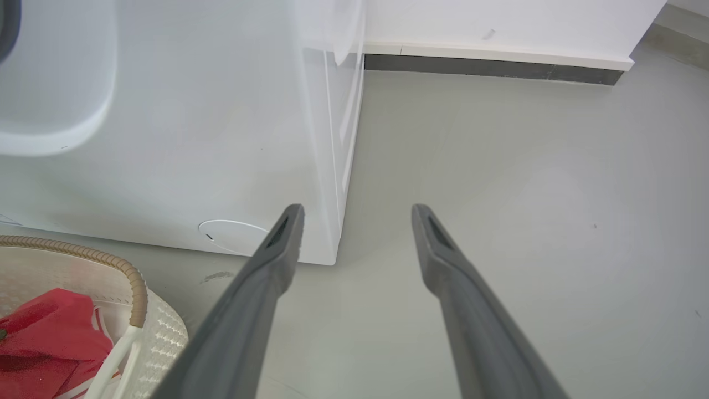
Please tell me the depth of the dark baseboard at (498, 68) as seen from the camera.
72.3 centimeters
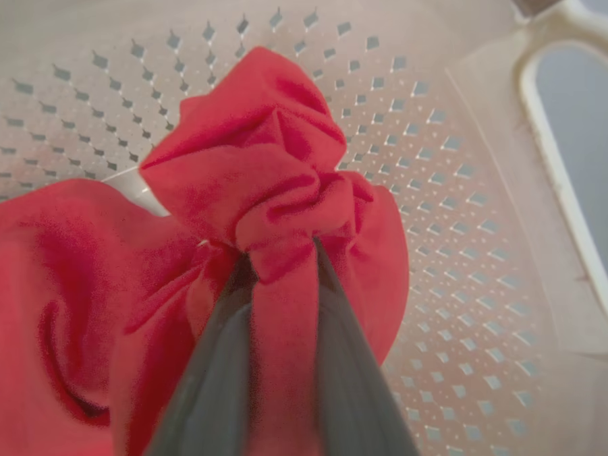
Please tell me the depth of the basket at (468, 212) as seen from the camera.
16.9 centimeters
